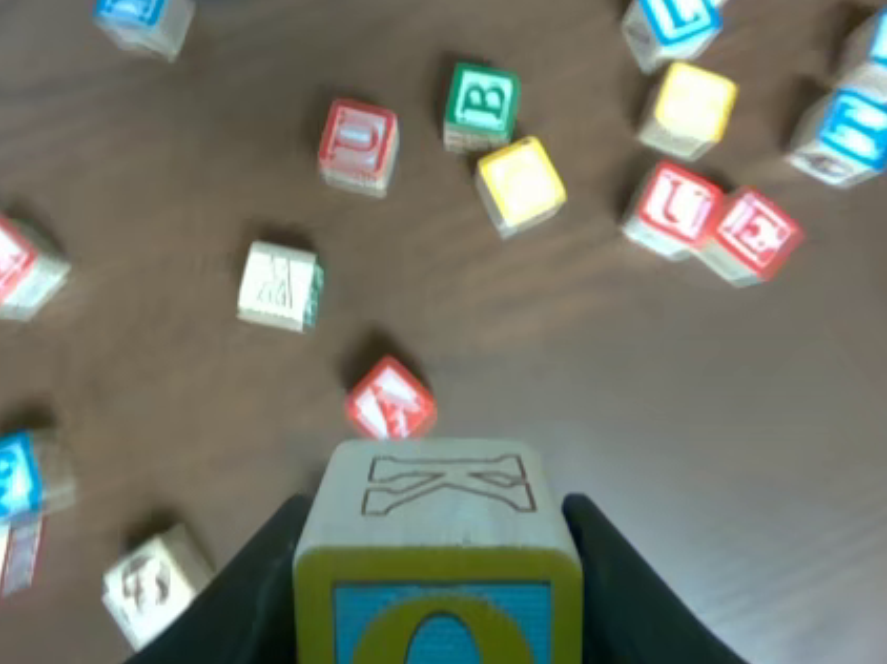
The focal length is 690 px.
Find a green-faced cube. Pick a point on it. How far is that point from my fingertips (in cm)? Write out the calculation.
Where the fingertips would meet: pixel (418, 536), depth ≈ 9.5 cm
Green-faced cube: pixel (484, 93), depth ≈ 31.1 cm
Ahead = object depth - fingertip depth = 31.1 - 9.5 = 21.6 cm
Right of the fingertips ≈ 2.8 cm
Down from the fingertips ≈ -12.5 cm
Total distance = √(ahead² + right² + down²) = √(21.6² + 2.8² + (-12.5)²) = 25.1 cm
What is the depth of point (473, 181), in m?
0.338
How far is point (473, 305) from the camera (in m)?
0.331
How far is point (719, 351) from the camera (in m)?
0.329
